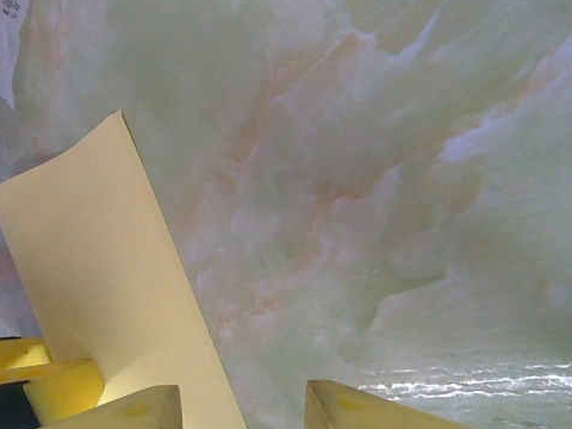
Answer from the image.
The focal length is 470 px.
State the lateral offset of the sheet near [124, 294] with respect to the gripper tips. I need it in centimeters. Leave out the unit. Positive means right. -4.7
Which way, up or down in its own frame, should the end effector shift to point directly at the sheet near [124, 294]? down
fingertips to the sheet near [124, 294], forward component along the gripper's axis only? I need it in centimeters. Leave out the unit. 9.2
